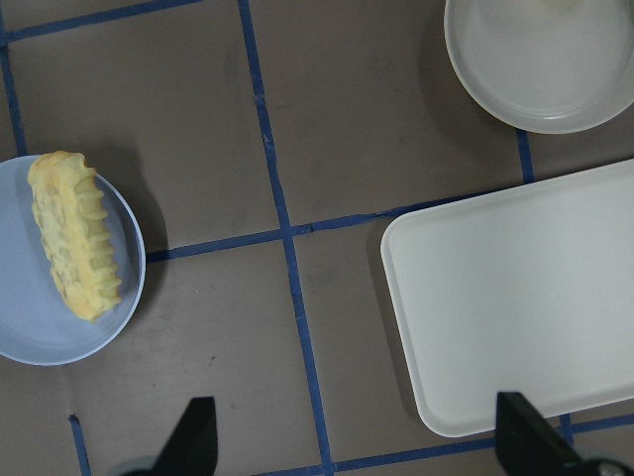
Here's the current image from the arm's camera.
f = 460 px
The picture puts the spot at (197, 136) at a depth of 17.7 in.
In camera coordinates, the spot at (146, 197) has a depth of 17.9 in.
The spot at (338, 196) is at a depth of 17.6 in.
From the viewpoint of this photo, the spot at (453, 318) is 17.6 in away.
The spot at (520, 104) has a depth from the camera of 16.9 in.
